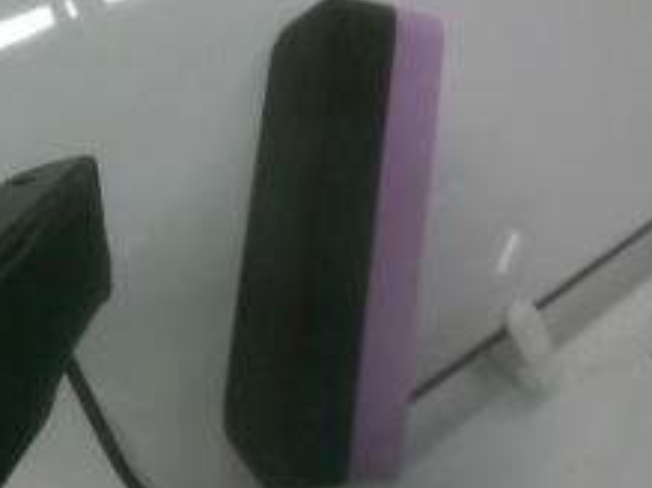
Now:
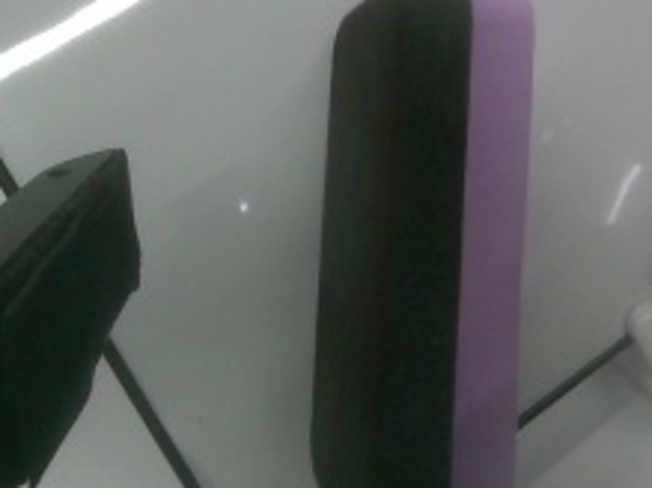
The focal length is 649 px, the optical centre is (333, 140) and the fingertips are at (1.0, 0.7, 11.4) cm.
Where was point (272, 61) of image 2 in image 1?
[211, 70]
